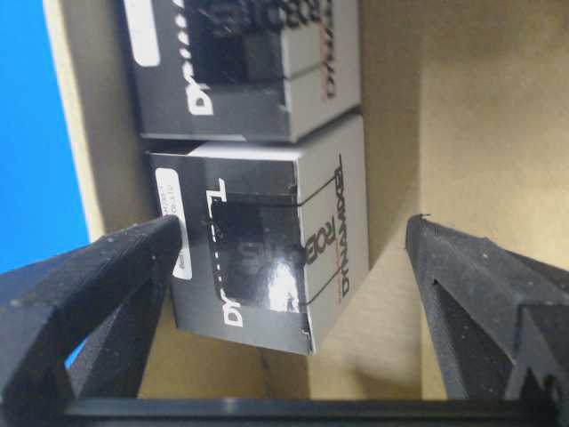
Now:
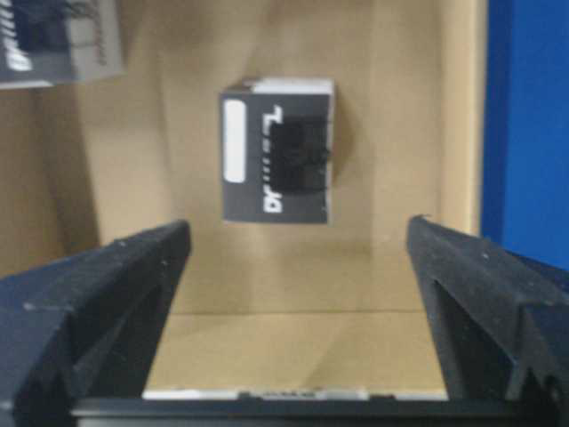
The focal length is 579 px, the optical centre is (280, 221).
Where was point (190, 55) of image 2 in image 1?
[474, 74]
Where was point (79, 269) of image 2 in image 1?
on the gripper
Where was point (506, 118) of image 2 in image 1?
out of view
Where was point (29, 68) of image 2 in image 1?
[216, 113]
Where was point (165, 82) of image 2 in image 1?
[425, 116]
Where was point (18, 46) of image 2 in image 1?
[200, 78]
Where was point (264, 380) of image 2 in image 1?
out of view
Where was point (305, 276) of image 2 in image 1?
out of view
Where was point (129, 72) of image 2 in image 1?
[366, 98]
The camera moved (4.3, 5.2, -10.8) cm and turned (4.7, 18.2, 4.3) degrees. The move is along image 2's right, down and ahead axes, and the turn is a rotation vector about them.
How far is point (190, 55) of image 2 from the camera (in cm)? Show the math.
Same point in image 1: (474, 74)
Lens distortion: small
Corrected for the turn = (474, 74) rotated by (-4.7, -18.2, -4.3) degrees = (273, 123)
Parallax in x = 273 − 190 = 83 px
Pixels from centre = 273 − 280 = -7 px
Depth = (focal length × move right − pixels from centre × move ahead) ÷ parallax = (579 × 4.3 − (-7) × (-10.8)) ÷ 83 = (2489.7 − 75.6) ÷ 83 = 2414.1 ÷ 83 = 29.1 cm
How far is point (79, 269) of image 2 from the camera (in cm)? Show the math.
Same point in image 1: it moves with the camera, so can't triangulate
Estimated depth ≈ 10.9 cm
